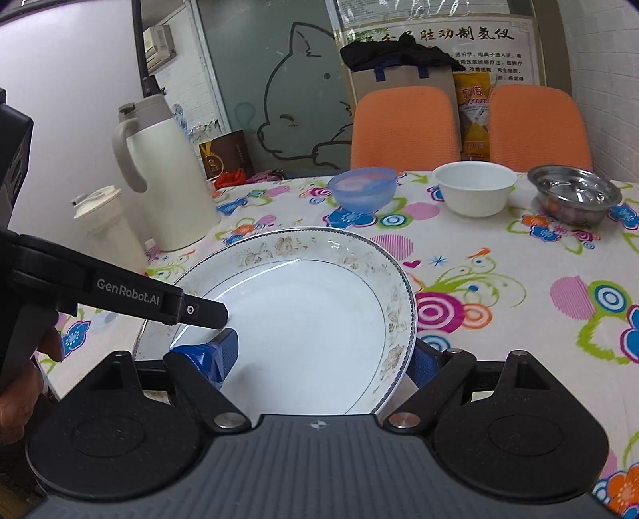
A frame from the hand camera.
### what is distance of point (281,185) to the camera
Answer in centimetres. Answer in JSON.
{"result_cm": 62.8}

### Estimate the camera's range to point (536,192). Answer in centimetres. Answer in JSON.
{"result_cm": 36.8}

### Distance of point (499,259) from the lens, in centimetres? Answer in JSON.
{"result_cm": 26.8}

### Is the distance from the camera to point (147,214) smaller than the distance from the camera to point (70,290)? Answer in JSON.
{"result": false}

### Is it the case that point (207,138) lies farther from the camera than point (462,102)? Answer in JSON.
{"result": true}

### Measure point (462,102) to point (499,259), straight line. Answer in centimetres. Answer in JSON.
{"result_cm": 110.6}

